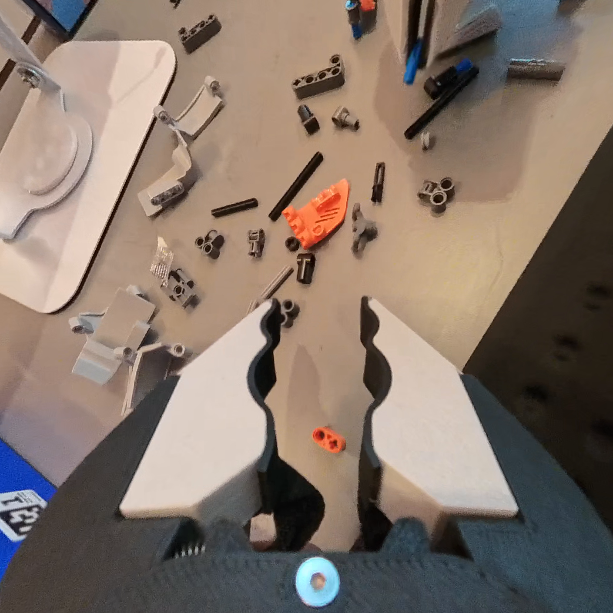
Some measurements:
[INFO] the small orange two-hole connector at (329, 439) distance from the grey tabletop at (423, 283): 9 cm
[INFO] the spot at pixel (4, 541) camera range: 16 cm
[INFO] distance the spot at pixel (4, 541) to the spot at pixel (394, 126): 28 cm
[INFO] the small orange two-hole connector at (329, 439) camera distance: 16 cm
